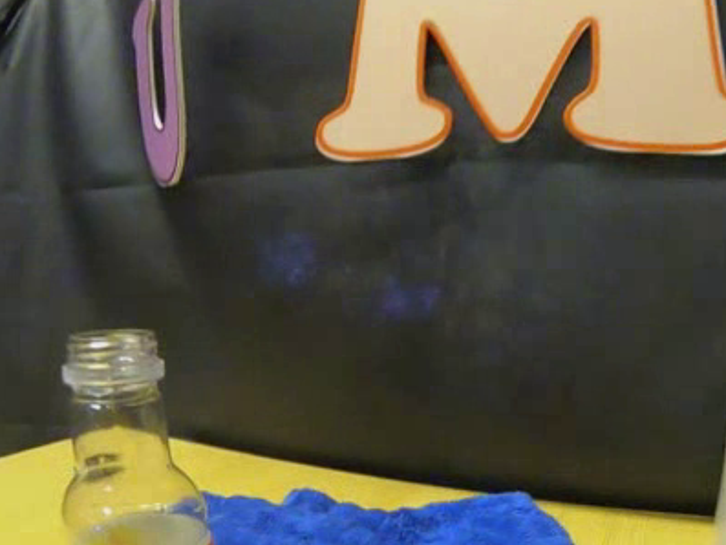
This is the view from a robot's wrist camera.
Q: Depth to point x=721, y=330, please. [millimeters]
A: Approx. 399 millimeters.
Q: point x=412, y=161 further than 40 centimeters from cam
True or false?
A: True.
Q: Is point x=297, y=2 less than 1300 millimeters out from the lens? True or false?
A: True.
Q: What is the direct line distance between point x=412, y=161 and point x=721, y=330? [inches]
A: Approx. 12.5 inches.
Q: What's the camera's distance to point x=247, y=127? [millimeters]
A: Approx. 623 millimeters.
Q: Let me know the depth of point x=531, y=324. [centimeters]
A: Approx. 48.1 centimeters.
